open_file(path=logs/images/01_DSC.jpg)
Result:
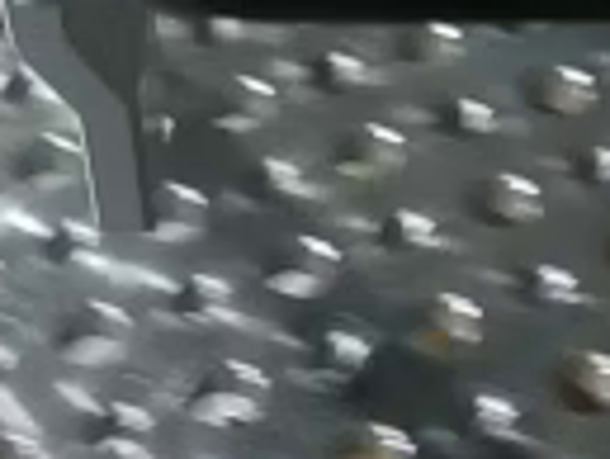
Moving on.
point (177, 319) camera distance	18.6 cm
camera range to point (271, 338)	18.4 cm
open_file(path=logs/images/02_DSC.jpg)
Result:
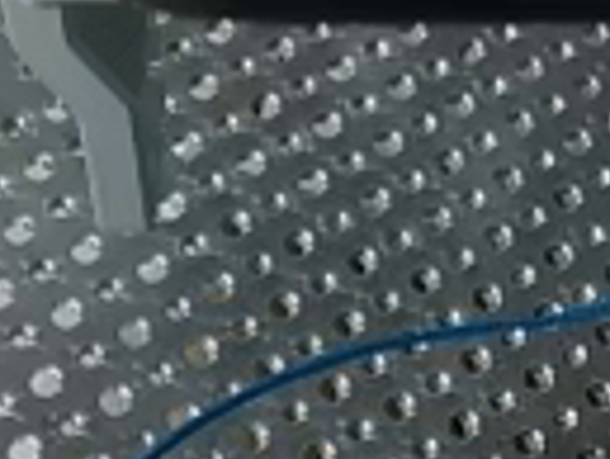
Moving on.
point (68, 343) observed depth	40.7 cm
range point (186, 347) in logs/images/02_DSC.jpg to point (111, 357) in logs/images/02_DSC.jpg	2.2 cm
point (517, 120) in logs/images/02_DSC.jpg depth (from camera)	46.0 cm
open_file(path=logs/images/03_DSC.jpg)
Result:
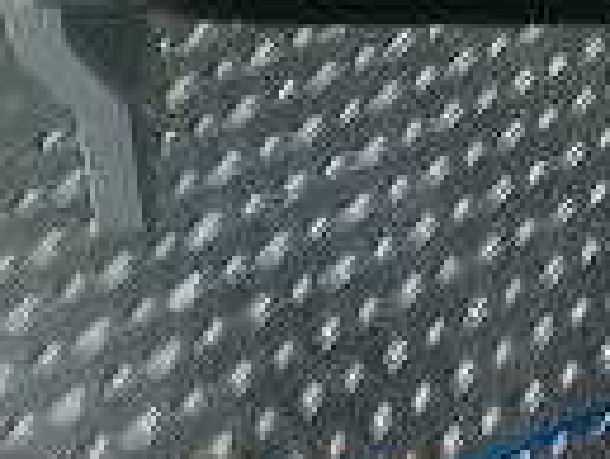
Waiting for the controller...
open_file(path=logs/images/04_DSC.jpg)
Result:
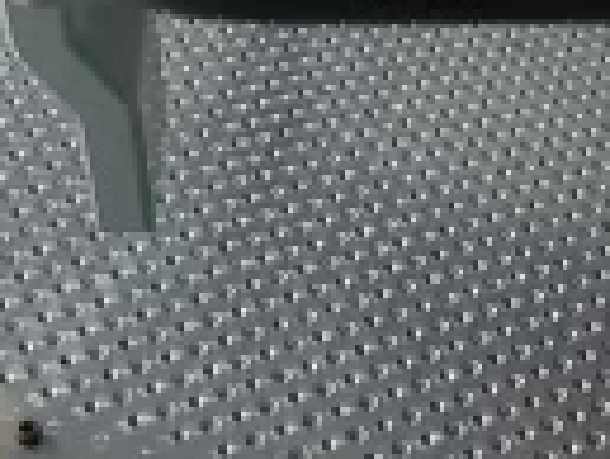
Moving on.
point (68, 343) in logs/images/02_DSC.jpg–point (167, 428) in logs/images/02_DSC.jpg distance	3.7 cm
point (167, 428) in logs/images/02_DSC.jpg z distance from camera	40.5 cm
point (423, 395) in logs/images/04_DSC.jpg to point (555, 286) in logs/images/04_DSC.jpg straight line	10.8 cm
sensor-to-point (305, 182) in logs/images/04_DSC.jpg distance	74.5 cm
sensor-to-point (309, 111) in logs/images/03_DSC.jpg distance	42.9 cm
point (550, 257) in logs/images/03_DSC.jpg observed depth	42.5 cm
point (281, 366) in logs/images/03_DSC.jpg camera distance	39.5 cm
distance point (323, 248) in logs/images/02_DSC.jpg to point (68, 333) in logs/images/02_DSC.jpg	8.0 cm
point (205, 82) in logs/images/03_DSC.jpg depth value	42.6 cm
